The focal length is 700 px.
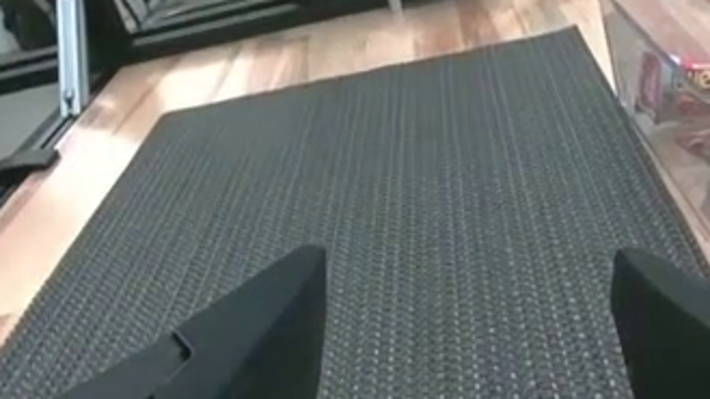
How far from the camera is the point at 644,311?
93 millimetres

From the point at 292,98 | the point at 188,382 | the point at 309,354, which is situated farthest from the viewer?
the point at 292,98

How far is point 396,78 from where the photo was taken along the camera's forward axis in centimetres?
55.6

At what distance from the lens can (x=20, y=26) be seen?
3.54m

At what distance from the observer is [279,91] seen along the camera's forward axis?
23.46 inches

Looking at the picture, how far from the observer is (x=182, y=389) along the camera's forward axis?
0.214 feet

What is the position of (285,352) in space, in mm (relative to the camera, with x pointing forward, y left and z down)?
(83, 8, 18)

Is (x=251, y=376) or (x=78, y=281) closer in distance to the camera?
(x=251, y=376)

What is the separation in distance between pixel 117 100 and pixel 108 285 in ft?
1.06

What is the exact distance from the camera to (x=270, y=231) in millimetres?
418

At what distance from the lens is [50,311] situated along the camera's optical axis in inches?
16.15

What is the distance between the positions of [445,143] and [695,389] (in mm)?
374

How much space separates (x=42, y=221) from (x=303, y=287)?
46.8cm

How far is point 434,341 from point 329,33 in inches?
17.94

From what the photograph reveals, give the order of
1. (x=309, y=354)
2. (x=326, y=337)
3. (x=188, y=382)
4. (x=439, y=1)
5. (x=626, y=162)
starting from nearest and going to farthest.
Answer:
(x=188, y=382)
(x=309, y=354)
(x=326, y=337)
(x=626, y=162)
(x=439, y=1)

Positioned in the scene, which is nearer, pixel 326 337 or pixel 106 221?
pixel 326 337

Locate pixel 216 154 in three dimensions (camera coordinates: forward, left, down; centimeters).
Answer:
(52.6, 10.1, -3.4)

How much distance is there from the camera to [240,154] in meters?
0.52

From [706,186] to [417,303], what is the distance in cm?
15.6

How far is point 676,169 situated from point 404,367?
18.2 centimetres

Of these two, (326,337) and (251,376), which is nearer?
(251,376)

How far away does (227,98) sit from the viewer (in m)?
0.62

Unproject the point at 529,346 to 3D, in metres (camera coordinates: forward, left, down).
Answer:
(0.291, -0.073, 0.061)
